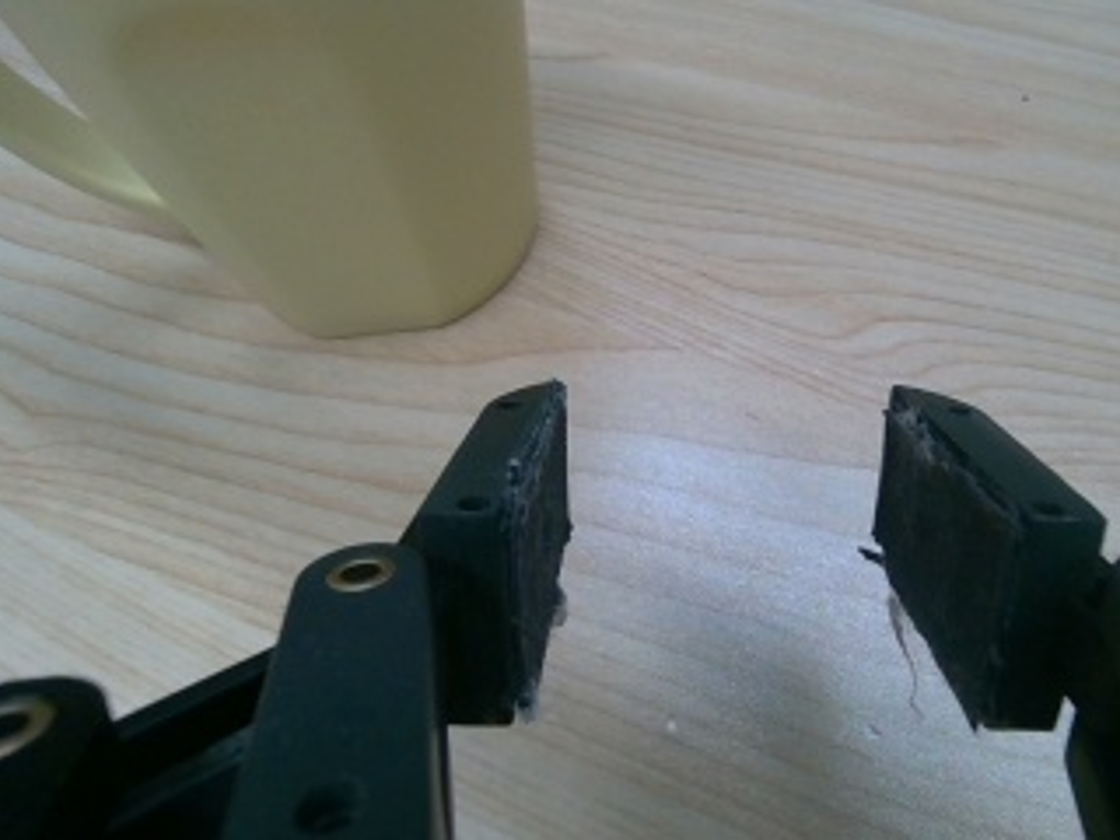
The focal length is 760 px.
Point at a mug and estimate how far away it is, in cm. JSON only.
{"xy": [334, 148], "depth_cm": 12.4}
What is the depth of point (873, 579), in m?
0.14
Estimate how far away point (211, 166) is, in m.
0.12
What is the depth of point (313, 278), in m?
0.15
